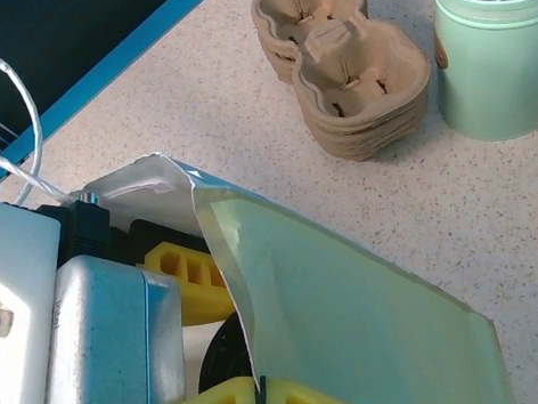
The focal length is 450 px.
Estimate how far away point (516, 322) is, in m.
0.348
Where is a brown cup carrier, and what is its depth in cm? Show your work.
Pixel: (353, 67)
Edge pixels: (293, 86), (393, 24)
Size in pixels = √((393 − 293)² + (86 − 24)²) = 118 px
Physical size ≈ 10.3 cm
Distance = focal length × physical size ÷ size in pixels = 450 × 10.3 ÷ 118 = 39.3 cm
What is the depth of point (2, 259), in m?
0.081
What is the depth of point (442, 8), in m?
0.322
